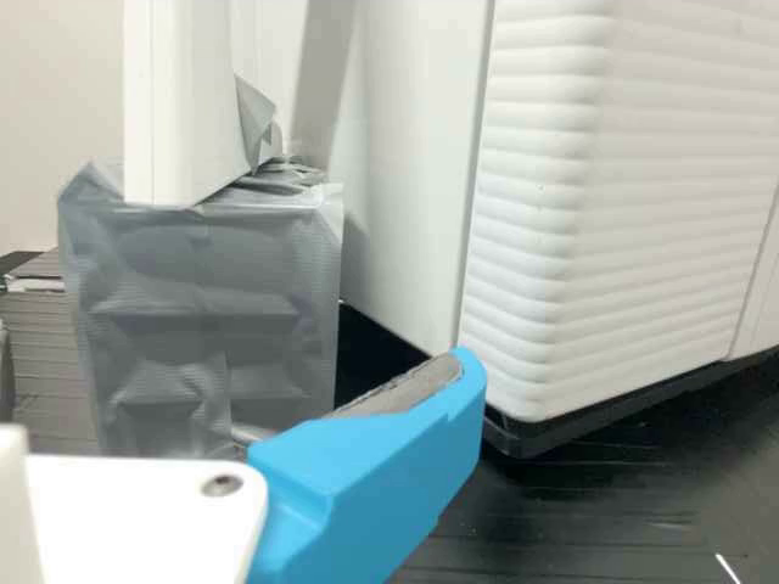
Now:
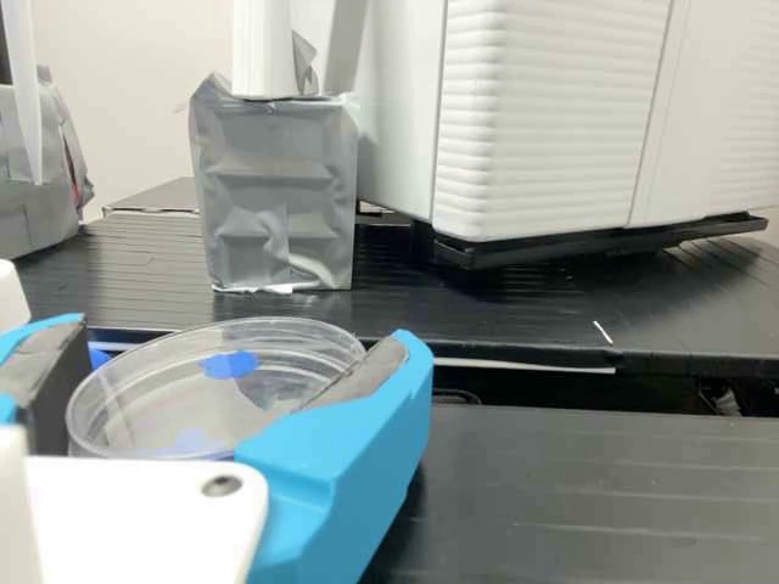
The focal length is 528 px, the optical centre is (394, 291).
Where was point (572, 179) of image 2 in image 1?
[669, 314]
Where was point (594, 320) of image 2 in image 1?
[716, 552]
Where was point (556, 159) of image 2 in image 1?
[652, 291]
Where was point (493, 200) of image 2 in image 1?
[560, 363]
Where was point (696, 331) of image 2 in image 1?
out of view
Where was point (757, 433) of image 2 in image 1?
out of view
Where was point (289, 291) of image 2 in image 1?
hidden
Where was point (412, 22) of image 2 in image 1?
[422, 72]
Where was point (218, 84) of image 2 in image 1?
[103, 181]
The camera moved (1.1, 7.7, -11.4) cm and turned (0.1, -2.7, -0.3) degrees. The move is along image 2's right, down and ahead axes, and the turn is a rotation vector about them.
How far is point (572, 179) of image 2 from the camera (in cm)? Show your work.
Same point in image 1: (669, 314)
Lens distortion: small
Corrected for the turn = (669, 314) rotated by (-0.1, 2.7, 0.3) degrees = (701, 317)
Shift in y = 317 - 179 = 138 px
Pixels from centre = 317 - 291 = 26 px
Depth = (focal length * move down - pixels from centre * move ahead) / shift = (528 * 7.7 - 26 * (-11.4)) / 138 = (4065.6 - (-296.4)) / 138 = 4362 / 138 = 31.6 cm
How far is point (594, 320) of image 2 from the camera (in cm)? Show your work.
Same point in image 1: (716, 552)
Lens distortion: small
Corrected for the turn = (716, 552) rotated by (-0.1, 2.7, 0.3) degrees = (750, 563)
Shift in y = 563 - 320 = 243 px
Pixels from centre = 563 - 291 = 272 px
Depth = (focal length * move down - pixels from centre * move ahead) / shift = (528 * 7.7 - 272 * (-11.4)) / 243 = (4065.6 - (-3100.8)) / 243 = 7166.4 / 243 = 29.5 cm
